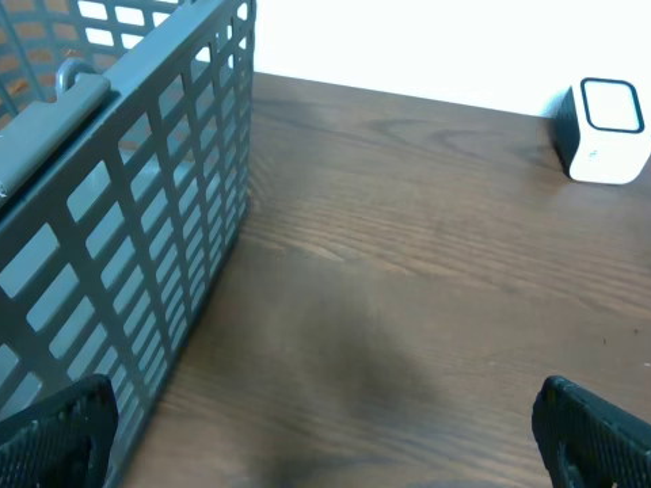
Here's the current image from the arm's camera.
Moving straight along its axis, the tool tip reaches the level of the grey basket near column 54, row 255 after 2.6 inches.
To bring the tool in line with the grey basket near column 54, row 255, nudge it left.
